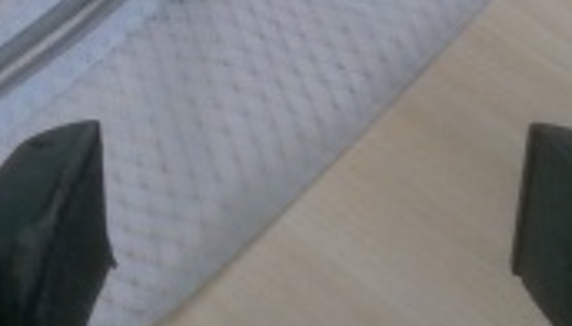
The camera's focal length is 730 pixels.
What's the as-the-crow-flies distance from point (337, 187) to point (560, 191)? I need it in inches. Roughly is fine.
Around 4 inches, point to point.
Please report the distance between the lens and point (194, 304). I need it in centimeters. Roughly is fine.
Roughly 17 centimeters from the viewpoint.
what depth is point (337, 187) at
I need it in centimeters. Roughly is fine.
I'd say 19 centimeters.
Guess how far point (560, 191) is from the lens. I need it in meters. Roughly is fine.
0.09 meters from the camera.
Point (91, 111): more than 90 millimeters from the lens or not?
Yep.
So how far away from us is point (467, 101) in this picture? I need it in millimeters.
Approximately 201 millimeters.
